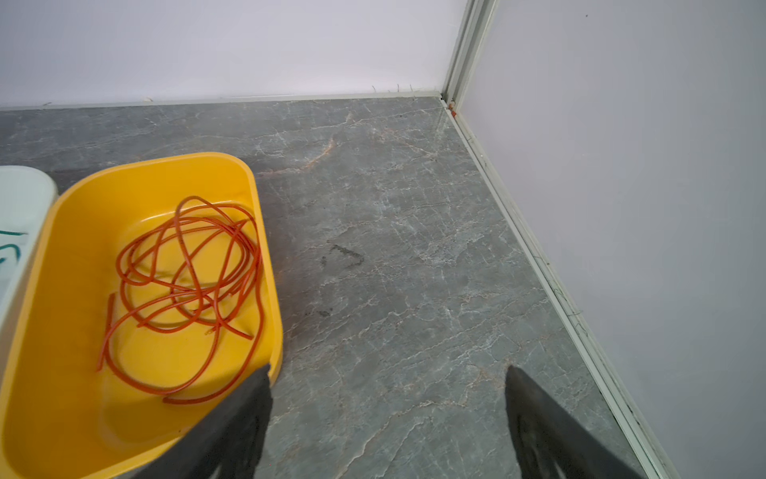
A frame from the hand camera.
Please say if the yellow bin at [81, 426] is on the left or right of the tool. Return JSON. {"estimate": "left"}
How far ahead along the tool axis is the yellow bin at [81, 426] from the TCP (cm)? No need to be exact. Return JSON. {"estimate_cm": 5}
